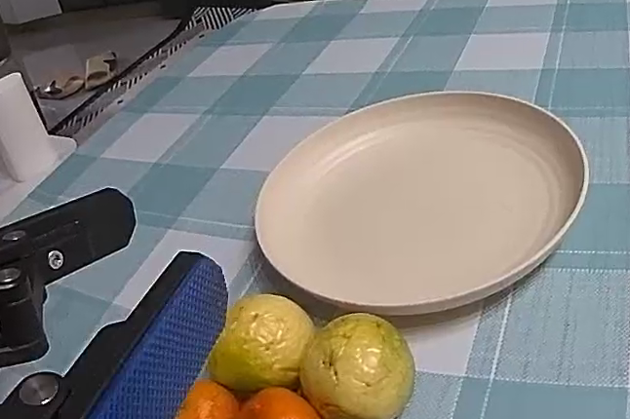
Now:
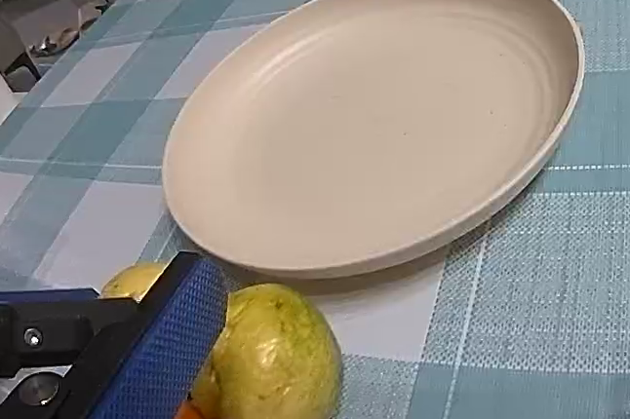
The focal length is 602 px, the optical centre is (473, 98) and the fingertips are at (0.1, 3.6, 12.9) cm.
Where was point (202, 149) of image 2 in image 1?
[282, 214]
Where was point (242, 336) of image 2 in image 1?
[356, 343]
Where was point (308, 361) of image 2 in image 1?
[399, 363]
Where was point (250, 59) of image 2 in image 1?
[317, 149]
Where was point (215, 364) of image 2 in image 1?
[332, 362]
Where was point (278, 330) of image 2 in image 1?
[381, 340]
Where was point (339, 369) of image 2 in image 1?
[413, 374]
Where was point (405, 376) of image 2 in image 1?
[453, 385]
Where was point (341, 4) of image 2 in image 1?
[392, 112]
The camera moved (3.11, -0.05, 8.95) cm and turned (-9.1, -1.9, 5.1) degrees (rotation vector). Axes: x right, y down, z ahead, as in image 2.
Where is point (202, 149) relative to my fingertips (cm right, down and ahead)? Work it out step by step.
Match in image 1: (282, 214)
Lens distortion: too large to triangulate
Depth by eye: about 27.1 cm
Right of the camera: about -13.2 cm
Down from the camera: about 2.5 cm
From the fingertips = (right, down, depth) - fingertips = (-13.2, 2.5, 27.1) - (0.1, 3.6, 12.9) = (-13.3, -1.1, 14.2) cm
Between the fingers? no
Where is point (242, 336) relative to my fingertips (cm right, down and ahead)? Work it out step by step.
Match in image 1: (356, 343)
Lens distortion: too large to triangulate
Depth by eye: about 14.9 cm
Right of the camera: about -6.4 cm
Down from the camera: about 6.6 cm
From the fingertips = (right, down, depth) - fingertips = (-6.4, 6.6, 14.9) - (0.1, 3.6, 12.9) = (-6.5, 3.0, 2.0) cm
Between the fingers? no
